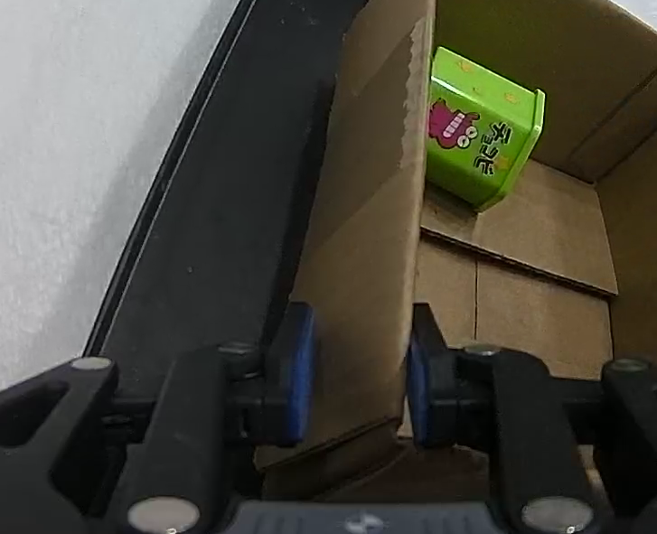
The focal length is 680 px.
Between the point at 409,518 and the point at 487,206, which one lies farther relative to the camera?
the point at 487,206

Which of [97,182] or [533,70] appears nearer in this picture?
[97,182]

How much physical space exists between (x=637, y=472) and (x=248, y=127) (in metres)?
0.219

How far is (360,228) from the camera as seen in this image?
171mm

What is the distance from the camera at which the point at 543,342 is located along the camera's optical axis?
0.259 m

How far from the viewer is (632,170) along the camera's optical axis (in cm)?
29.0

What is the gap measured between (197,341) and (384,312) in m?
0.099

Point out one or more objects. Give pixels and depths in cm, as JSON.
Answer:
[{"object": "green bin", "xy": [481, 124], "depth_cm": 23.8}, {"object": "cardboard box", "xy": [369, 188], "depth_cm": 17.5}]

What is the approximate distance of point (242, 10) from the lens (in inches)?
10.44

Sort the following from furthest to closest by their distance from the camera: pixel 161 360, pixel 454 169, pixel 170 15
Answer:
pixel 170 15 > pixel 454 169 > pixel 161 360

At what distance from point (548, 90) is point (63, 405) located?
0.247 m

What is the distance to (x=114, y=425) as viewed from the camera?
0.299ft

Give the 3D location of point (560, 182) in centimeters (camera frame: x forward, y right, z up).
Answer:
(30.5, 11.0, 3.8)

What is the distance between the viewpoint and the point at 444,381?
10.4cm

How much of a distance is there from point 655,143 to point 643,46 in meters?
0.051

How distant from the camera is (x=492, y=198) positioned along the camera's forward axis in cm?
25.6

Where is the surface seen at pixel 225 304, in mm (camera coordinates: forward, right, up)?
(230, -35, -13)

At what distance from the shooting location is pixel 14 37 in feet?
0.800
